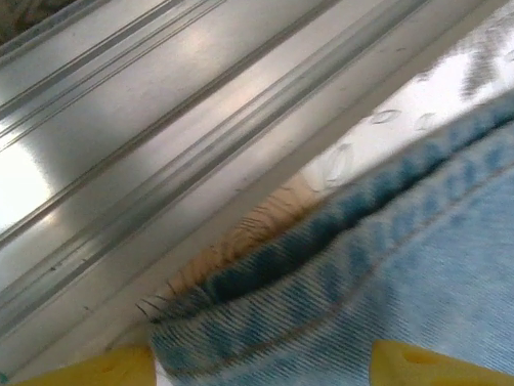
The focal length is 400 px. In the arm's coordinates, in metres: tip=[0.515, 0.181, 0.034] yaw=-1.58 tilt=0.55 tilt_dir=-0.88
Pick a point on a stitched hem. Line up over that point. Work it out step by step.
Stitched hem: pixel (331, 308)
Spot straight below the gripper: (257, 360)
Offset right in the image ~ 0.020 m
Offset up in the image ~ 0.010 m
Image right, in the arm's axes = (cos(yaw), sin(yaw)) = (cos(-1.58), sin(-1.58)) = (-0.009, -1.000)
Image up, in the arm's axes = (-sin(yaw), cos(yaw)) = (1.000, -0.009)
Move = offset right * image right + offset up * image up = 0.020 * (-0.009, -1.000) + 0.010 * (1.000, -0.009) = (0.010, -0.020) m
Target = tip + move = (0.515, 0.181) + (0.010, -0.020) = (0.525, 0.161) m
Distance to move = sqrt(0.010**2 + (-0.020)**2) = 0.022 m
Lined up already (within 0.02 m)? 0.022 >= 0.02, so no
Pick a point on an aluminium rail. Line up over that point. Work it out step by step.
Aluminium rail: pixel (126, 144)
Spot straight below the gripper: (257, 360)
Offset right in the image ~ -0.024 m
Offset up in the image ~ 0.052 m
Image right, in the arm's axes = (cos(yaw), sin(yaw)) = (cos(-1.58), sin(-1.58)) = (-0.009, -1.000)
Image up, in the arm's axes = (-sin(yaw), cos(yaw)) = (1.000, -0.009)
Move = offset right * image right + offset up * image up = -0.024 * (-0.009, -1.000) + 0.052 * (1.000, -0.009) = (0.052, 0.024) m
Target = tip + move = (0.515, 0.181) + (0.052, 0.024) = (0.567, 0.205) m
Distance to move = sqrt(0.052**2 + 0.024**2) = 0.057 m
Lined up already (within 0.02 m)? 0.057 >= 0.02, so no
